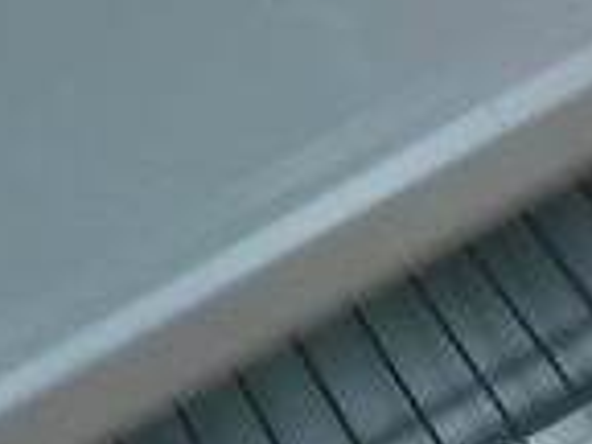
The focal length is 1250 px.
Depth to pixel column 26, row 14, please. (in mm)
254 mm.
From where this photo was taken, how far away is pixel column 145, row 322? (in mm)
226 mm.
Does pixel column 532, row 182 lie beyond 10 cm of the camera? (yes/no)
Yes.
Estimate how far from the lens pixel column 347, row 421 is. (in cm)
34.1 cm.
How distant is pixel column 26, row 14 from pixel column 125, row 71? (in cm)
2.7 cm.
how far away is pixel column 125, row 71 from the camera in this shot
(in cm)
24.5 cm.
